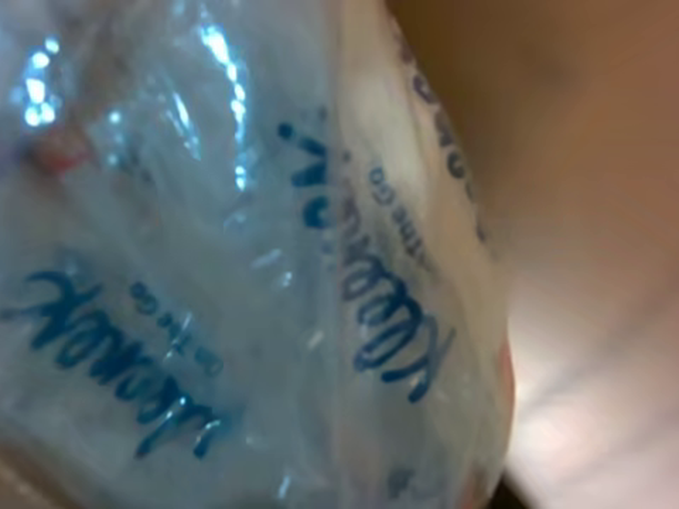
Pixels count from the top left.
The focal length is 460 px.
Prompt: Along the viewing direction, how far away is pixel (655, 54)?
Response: 9.3 cm

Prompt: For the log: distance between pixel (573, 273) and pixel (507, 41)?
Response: 5.4 cm

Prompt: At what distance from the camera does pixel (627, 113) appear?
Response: 9.7 cm

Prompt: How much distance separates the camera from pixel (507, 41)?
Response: 9.4 cm

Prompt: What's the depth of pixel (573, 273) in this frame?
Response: 10.7 cm

